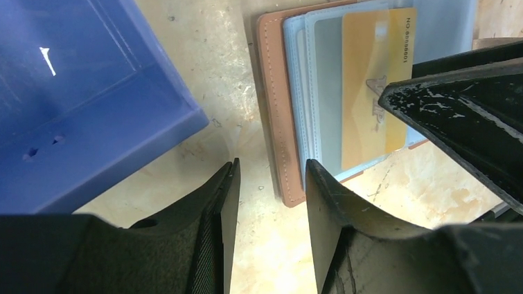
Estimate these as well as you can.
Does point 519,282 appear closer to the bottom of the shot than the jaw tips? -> Yes.
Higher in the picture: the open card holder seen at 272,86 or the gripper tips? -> The open card holder seen at 272,86.
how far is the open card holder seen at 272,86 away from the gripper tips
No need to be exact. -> Around 0.04 meters.
